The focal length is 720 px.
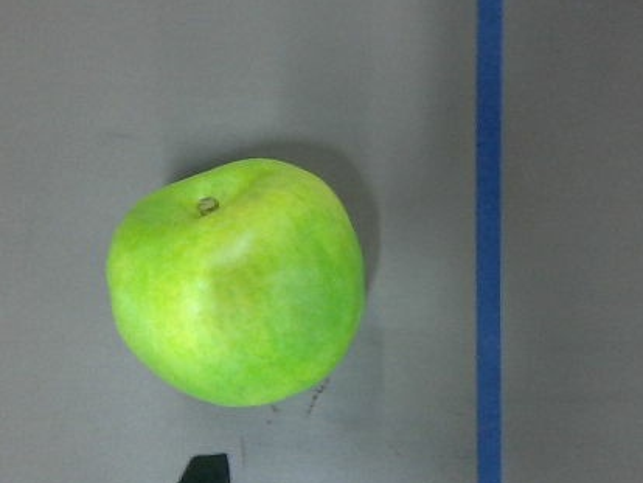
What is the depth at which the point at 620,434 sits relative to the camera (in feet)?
0.95

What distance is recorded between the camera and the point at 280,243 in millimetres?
226

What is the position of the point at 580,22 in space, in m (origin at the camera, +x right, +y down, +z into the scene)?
(0.099, -0.084, 0.266)

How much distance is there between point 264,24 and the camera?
276 mm

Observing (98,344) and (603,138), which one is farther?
(98,344)

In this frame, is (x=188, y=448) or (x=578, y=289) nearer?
(x=578, y=289)

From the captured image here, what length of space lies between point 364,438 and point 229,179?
0.12 meters

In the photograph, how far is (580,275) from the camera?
0.28 m

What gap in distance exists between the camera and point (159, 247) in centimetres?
23.0

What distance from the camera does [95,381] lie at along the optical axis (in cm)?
30.2

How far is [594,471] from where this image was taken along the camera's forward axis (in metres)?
0.29

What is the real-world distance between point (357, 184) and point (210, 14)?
86mm

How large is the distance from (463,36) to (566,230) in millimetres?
86

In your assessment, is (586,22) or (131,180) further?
(131,180)

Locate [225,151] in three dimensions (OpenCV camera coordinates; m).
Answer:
(-0.037, -0.035, 0.284)

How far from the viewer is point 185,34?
0.28 meters

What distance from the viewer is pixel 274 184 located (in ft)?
0.78

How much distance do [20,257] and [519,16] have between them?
0.710 feet

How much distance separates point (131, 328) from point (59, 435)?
0.332 feet

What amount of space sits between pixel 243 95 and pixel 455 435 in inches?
6.33

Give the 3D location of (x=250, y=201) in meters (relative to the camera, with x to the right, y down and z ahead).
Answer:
(-0.022, -0.013, 0.233)
